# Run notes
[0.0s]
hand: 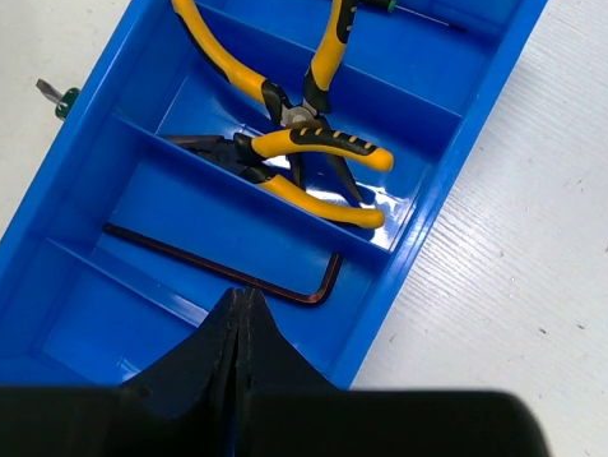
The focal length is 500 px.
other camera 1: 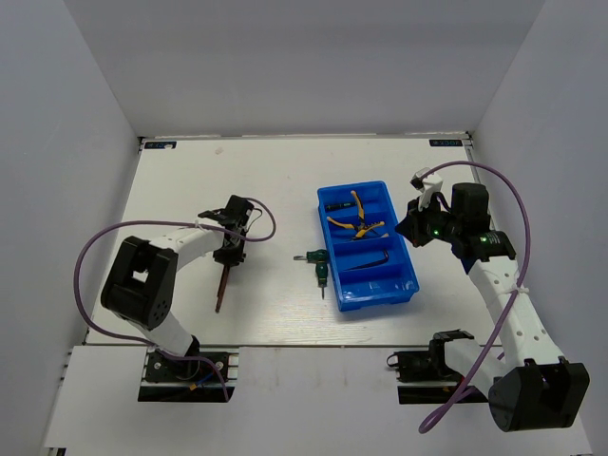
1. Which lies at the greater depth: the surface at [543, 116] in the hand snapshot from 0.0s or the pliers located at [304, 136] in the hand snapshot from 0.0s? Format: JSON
{"answer": "surface at [543, 116] in the hand snapshot from 0.0s"}
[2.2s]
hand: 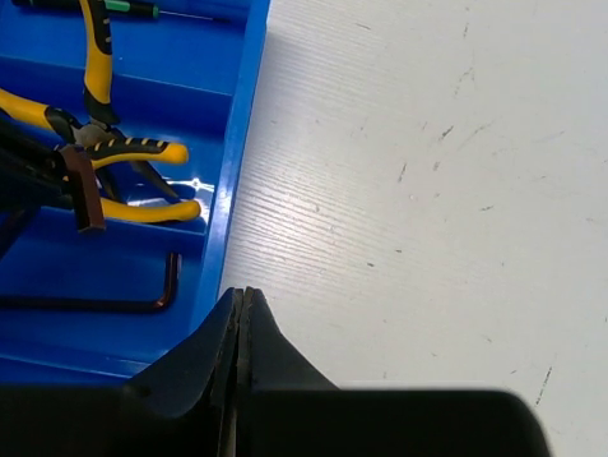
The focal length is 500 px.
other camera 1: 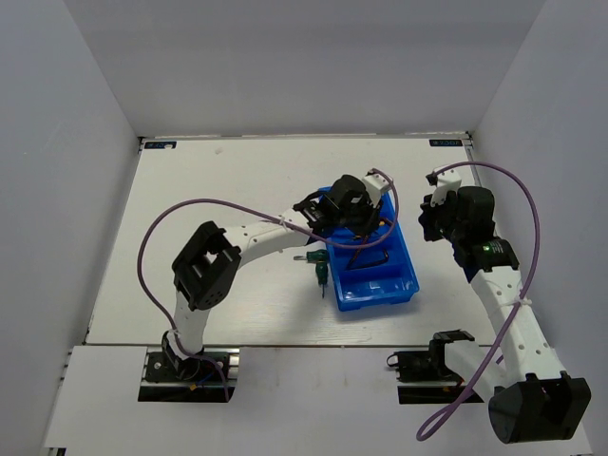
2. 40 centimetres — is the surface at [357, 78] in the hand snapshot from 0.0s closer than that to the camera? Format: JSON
{"answer": true}
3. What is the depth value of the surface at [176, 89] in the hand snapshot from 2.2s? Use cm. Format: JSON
{"answer_cm": 28.9}
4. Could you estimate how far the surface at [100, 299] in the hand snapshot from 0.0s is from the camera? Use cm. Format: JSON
{"answer_cm": 32.9}
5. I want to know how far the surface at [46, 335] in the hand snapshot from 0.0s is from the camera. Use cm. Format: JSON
{"answer_cm": 32.1}
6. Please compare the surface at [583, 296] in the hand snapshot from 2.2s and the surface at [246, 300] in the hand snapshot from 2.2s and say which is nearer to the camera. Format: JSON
{"answer": "surface at [246, 300] in the hand snapshot from 2.2s"}
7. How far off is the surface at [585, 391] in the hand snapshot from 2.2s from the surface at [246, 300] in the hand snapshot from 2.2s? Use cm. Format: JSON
{"answer_cm": 31.1}
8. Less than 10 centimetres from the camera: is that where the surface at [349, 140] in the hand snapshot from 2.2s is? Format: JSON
{"answer": false}
